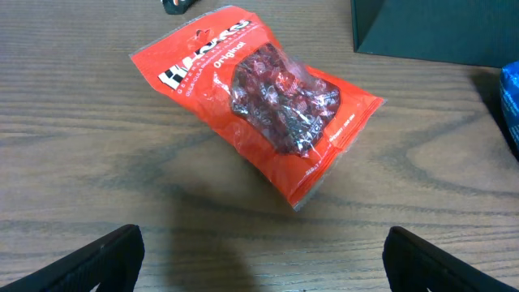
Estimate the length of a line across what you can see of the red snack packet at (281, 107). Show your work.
Physical size ≈ 16.0 cm
Opposite edges: (183, 26), (338, 154)
Size in the image = sqrt((338 - 183)^2 + (154 - 26)^2) = 201 px
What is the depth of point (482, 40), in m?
0.218
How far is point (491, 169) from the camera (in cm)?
21.6
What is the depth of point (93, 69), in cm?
22.3
